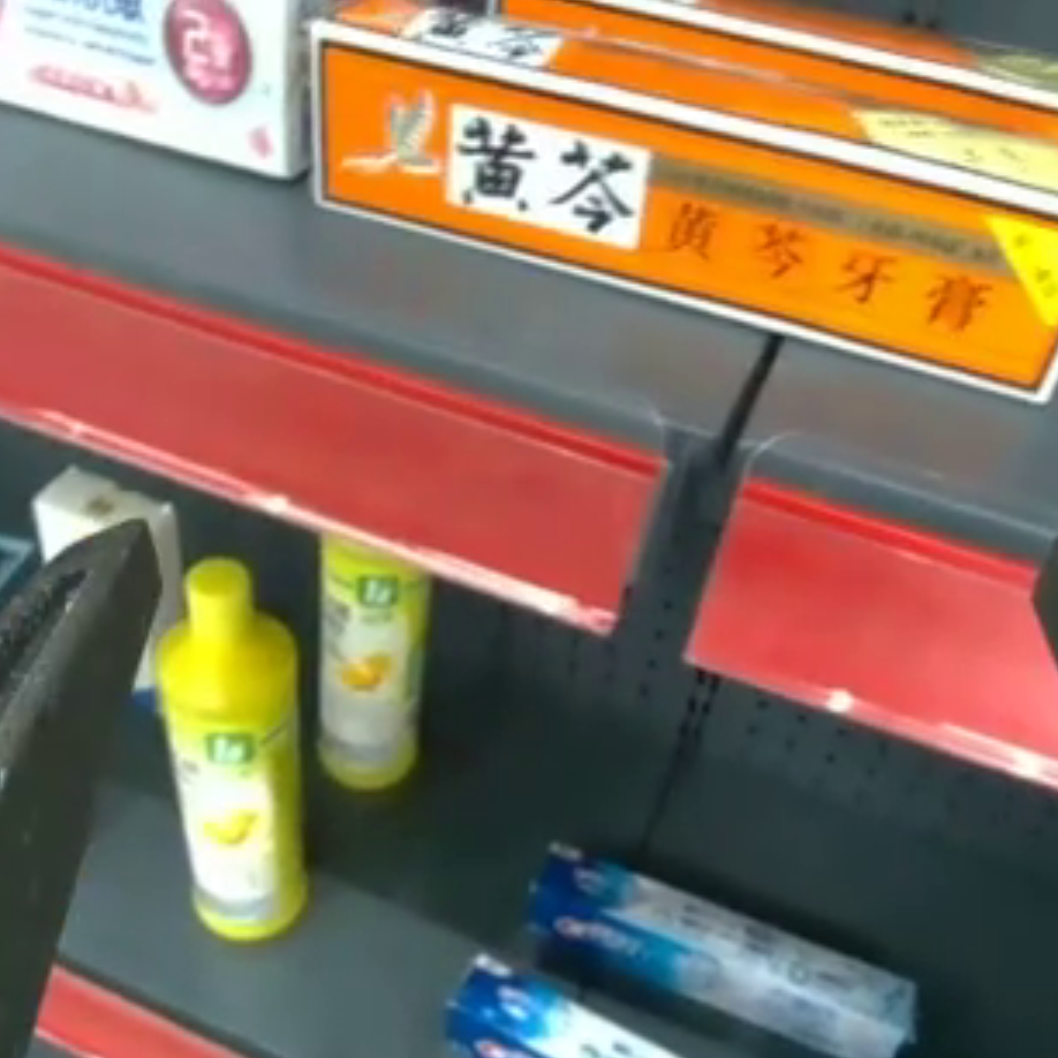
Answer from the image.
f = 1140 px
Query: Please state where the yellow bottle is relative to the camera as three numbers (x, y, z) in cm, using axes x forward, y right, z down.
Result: (47.2, -11.7, 1.2)
